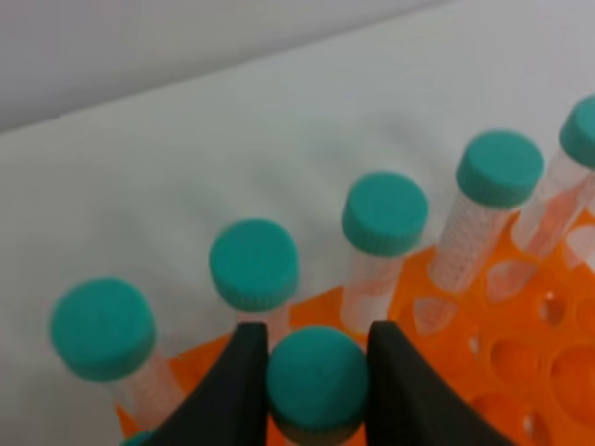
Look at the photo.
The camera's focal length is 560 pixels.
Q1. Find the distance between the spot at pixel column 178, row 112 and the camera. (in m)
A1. ~0.369 metres.

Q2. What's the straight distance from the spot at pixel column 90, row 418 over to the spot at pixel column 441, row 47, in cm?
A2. ~33.1 centimetres.

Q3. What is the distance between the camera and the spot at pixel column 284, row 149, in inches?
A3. ~14.0 inches.

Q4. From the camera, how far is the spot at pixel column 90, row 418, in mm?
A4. ~252 millimetres.

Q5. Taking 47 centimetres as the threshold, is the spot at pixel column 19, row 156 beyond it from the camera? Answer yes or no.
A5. No.

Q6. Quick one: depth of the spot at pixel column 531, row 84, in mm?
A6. ~391 millimetres.

